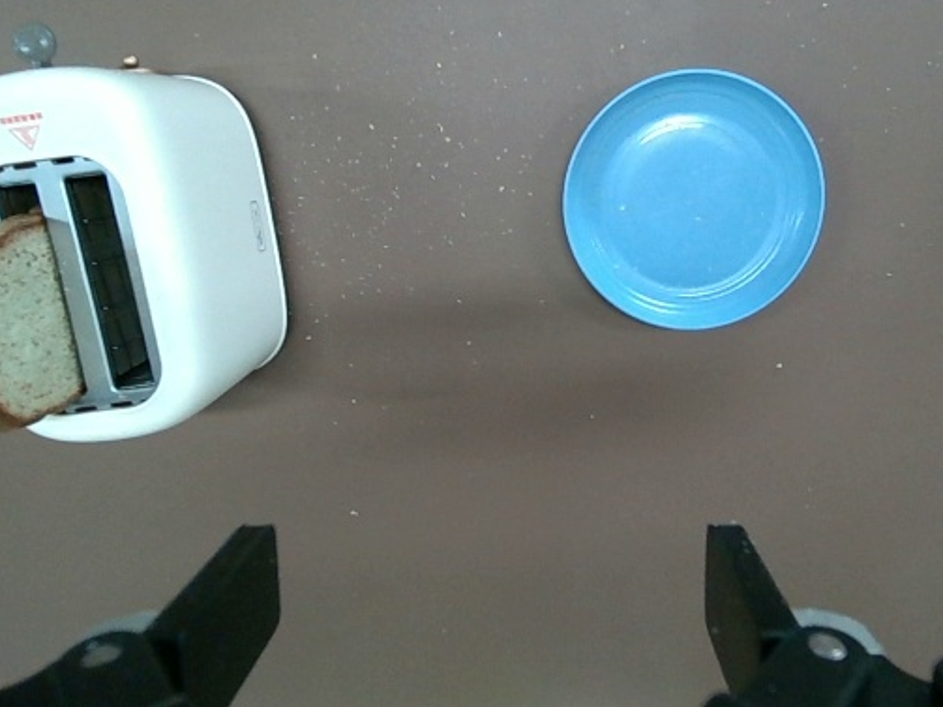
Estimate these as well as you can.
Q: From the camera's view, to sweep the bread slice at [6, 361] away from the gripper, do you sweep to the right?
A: no
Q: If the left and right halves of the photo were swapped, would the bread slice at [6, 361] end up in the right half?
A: yes
